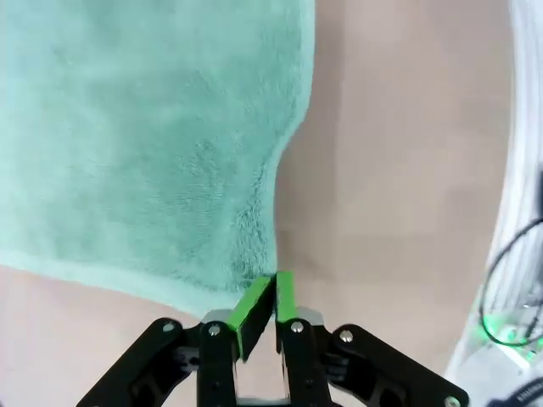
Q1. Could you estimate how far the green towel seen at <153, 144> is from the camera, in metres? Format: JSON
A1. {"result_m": 0.174}

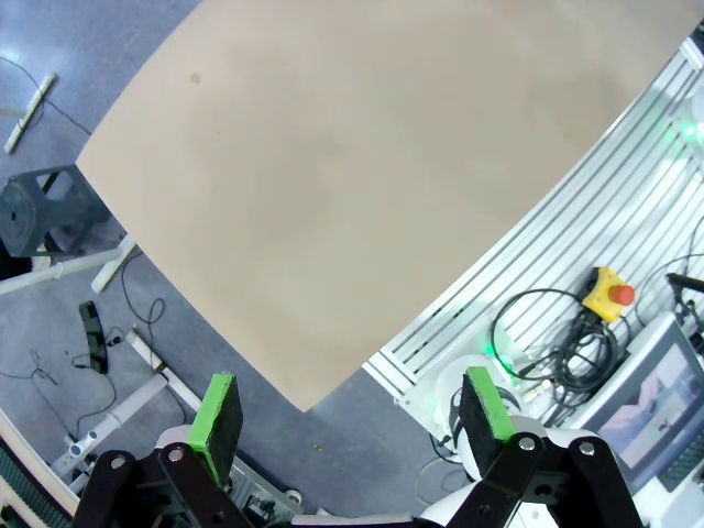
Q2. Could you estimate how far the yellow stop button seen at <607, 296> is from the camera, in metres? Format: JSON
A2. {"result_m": 0.614}

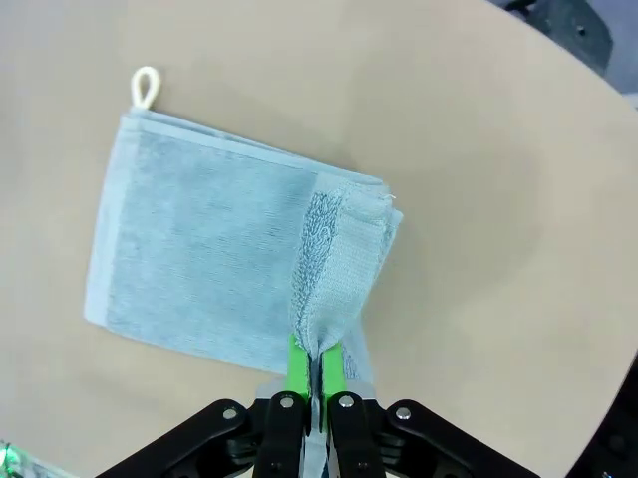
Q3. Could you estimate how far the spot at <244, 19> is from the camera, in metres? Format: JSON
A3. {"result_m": 0.223}

